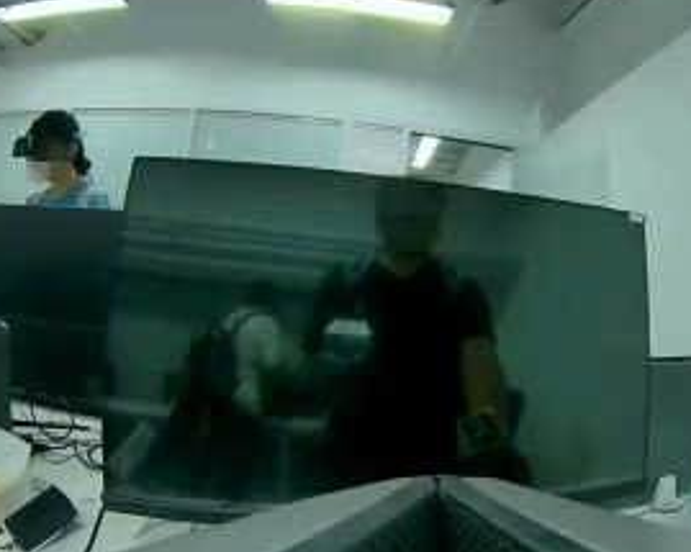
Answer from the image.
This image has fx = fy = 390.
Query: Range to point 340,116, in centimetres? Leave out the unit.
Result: 326.2
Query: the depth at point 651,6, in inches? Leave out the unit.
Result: 74.1
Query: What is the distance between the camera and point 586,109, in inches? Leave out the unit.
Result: 103.2
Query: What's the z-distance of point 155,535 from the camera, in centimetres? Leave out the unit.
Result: 44.3
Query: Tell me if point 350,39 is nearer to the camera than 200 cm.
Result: no
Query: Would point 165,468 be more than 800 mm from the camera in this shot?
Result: no
